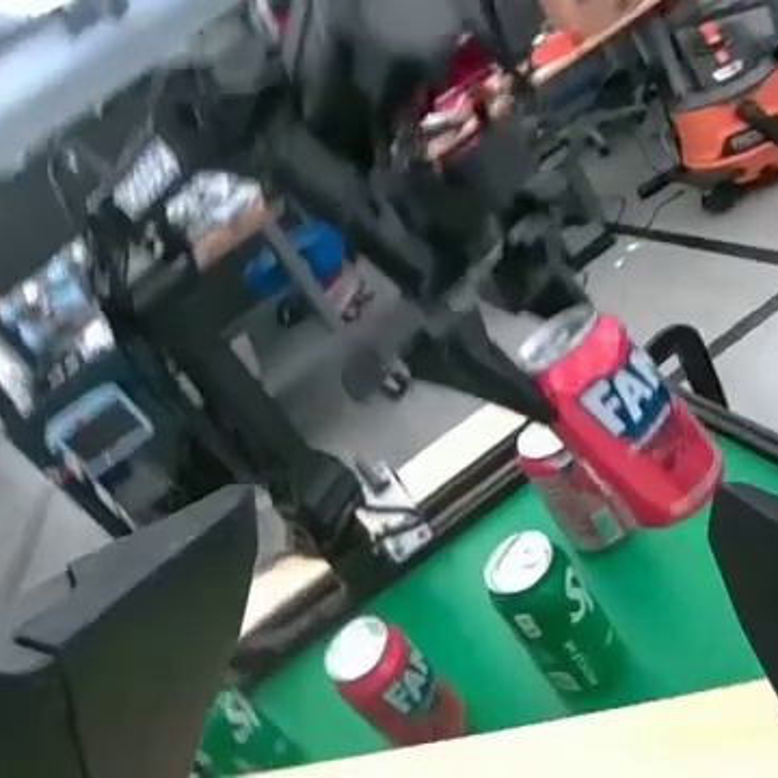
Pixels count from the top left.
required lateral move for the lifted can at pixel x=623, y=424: right
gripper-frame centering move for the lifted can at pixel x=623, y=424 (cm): 10 right and 8 down
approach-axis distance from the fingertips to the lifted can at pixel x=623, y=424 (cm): 23
